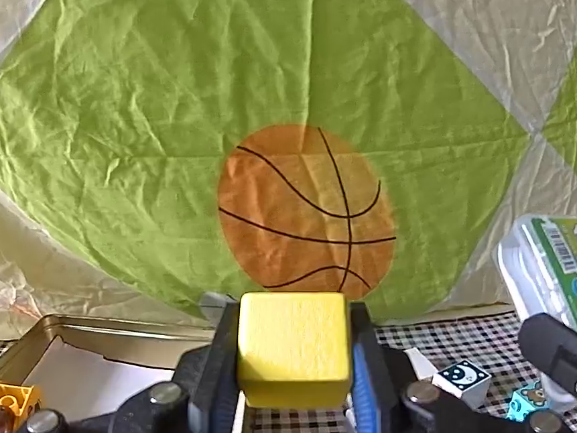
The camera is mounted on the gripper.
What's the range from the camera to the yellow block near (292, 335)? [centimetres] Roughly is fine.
10 centimetres, roughly.
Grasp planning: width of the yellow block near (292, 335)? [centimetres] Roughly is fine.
About 3 centimetres across.
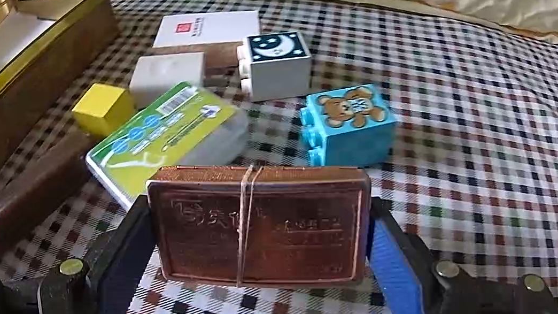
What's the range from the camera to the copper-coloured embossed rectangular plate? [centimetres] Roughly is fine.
10 centimetres, roughly.
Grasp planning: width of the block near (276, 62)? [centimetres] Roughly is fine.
About 4 centimetres across.
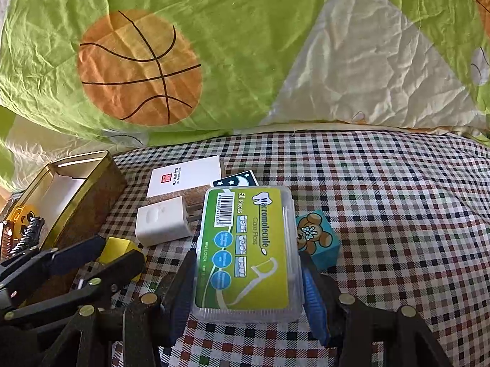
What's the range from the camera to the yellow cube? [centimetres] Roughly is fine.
15 centimetres, roughly.
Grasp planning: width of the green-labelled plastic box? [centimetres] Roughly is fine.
About 5 centimetres across.
